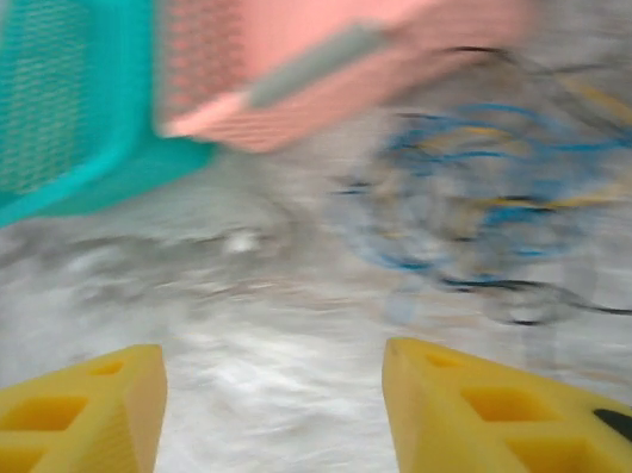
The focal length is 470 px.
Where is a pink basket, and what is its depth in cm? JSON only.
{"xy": [310, 8], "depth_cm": 34.7}
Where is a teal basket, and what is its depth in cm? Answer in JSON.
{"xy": [69, 145], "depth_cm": 49.8}
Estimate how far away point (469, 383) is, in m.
0.071
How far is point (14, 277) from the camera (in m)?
0.569
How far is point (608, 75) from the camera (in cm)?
21.5
